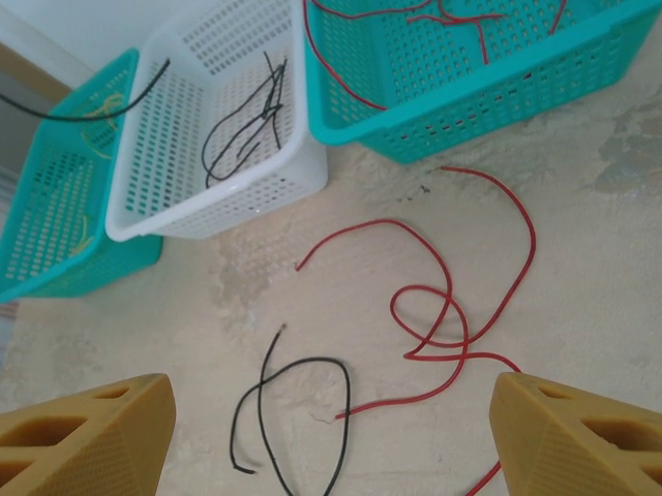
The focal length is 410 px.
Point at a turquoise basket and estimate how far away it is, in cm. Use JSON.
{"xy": [421, 69], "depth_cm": 42.7}
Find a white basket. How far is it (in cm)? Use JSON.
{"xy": [214, 45], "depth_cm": 58.7}
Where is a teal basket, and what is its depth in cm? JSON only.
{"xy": [67, 178], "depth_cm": 69.2}
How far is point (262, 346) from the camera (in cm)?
40.6
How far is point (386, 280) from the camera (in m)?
0.361
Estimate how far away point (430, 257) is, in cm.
34.7
